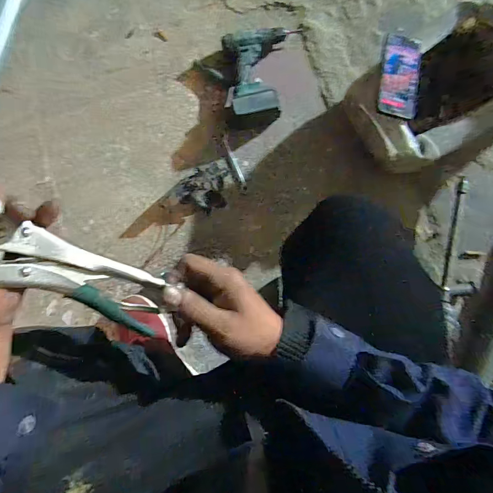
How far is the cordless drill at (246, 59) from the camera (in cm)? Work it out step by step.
Edges: (260, 28), (260, 113)
True size ≈ 19.9 cm
Apparent size = 113 − 28 = 85 px
Focal length ≈ 340 px
Depth = focal length × true size ÷ apparent size = 340 × 19.9 ÷ 85 = 79.6 cm
